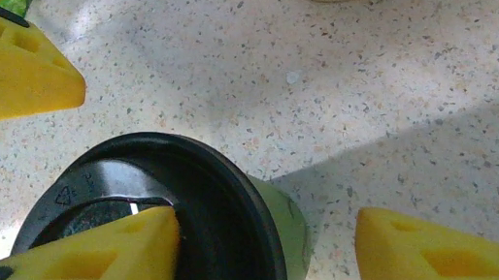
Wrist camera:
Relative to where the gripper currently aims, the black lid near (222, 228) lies 11 millimeters left and 4 millimeters down.
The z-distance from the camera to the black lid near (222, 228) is 98 millimeters.
